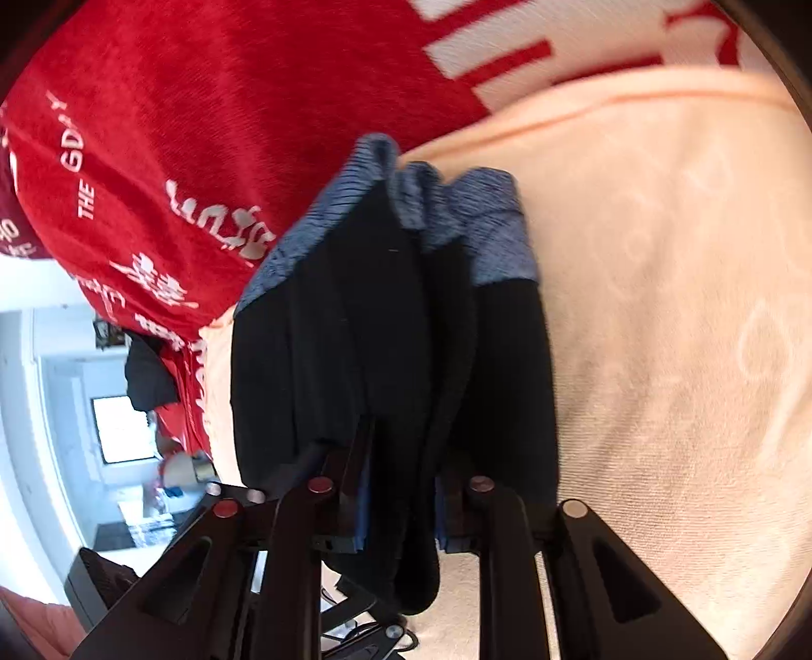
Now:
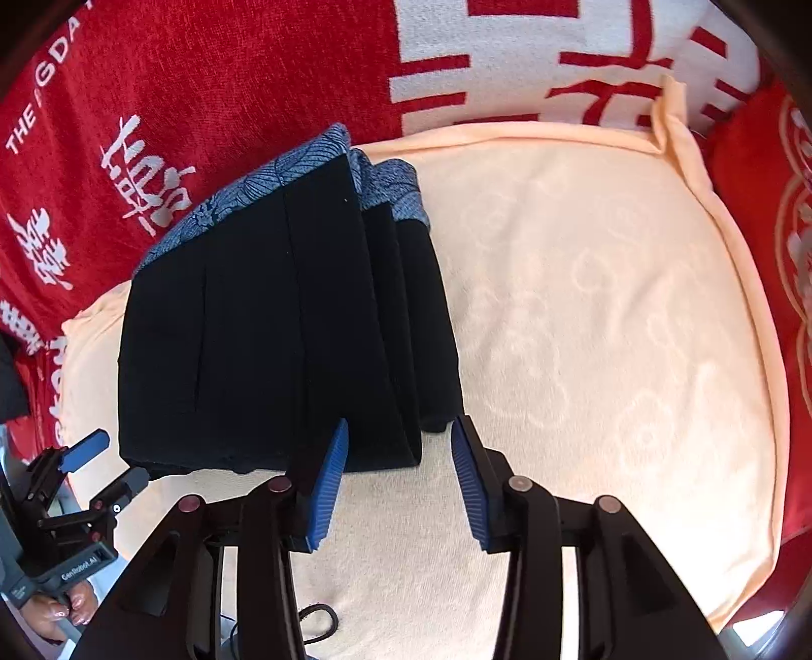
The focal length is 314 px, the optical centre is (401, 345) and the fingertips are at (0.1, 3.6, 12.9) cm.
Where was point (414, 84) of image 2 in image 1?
[465, 45]
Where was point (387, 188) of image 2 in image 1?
[463, 219]
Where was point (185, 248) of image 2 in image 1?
[268, 296]
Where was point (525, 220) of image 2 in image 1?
[678, 245]
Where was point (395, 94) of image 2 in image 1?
[446, 66]
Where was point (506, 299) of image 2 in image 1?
[644, 386]
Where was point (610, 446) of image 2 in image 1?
[709, 586]
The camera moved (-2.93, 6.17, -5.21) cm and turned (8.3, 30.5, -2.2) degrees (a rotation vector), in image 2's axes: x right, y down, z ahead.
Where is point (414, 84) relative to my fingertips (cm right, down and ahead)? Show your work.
In image 1: (465, 45)
Lens distortion: too large to triangulate
Depth by eye ≈ 16.5 cm
Right of the camera ≈ 0.9 cm
Down from the camera ≈ -18.6 cm
Offset = (right, down, depth) - fingertips = (0.9, -18.6, 16.5) - (0.1, 3.6, 12.9) = (0.8, -22.2, 3.6) cm
Between the fingers? no
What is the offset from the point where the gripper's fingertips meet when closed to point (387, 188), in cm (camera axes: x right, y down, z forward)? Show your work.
In image 1: (463, 219)
Lens distortion: small
Corrected for the turn = (463, 219) rotated by (-8.3, -30.5, 2.2) degrees = (296, 266)
Disparity in x = 296 - 387 = -91 px
Pixels from centre = 296 - 401 = -105 px
Depth = (focal length * move right - pixels from centre * move ahead) / disparity = (314 * (-2.93) - (-105) * (-5.21)) / (-91) = (-920.02 - 547.05) / (-91) = -1467.07 / (-91) = 16.1 cm
Right of the camera ≈ -0.8 cm
Down from the camera ≈ -8.8 cm
Offset = (right, down, depth) - fingertips = (-0.8, -8.8, 16.1) - (0.1, 3.6, 12.9) = (-0.9, -12.4, 3.2) cm
Between the fingers? no
